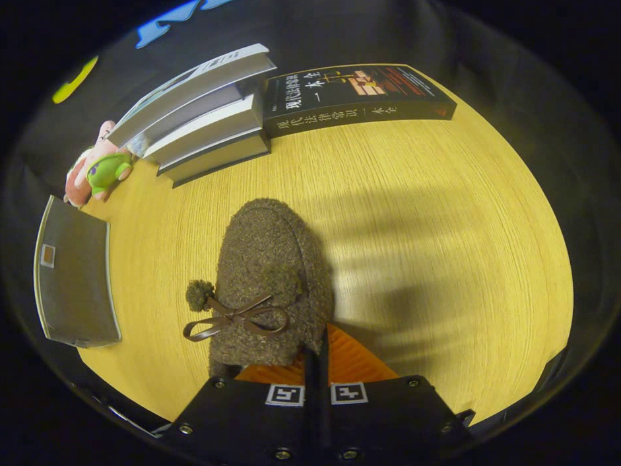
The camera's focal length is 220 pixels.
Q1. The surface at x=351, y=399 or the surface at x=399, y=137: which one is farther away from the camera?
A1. The surface at x=399, y=137

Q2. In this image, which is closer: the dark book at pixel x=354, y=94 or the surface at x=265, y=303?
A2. The surface at x=265, y=303

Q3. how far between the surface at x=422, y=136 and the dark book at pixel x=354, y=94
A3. 0.110 meters

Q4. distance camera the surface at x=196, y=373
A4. 0.172 meters

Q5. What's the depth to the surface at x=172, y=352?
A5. 0.188 meters

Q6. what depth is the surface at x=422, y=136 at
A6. 0.223 meters

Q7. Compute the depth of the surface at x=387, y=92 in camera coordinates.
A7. 0.222 meters

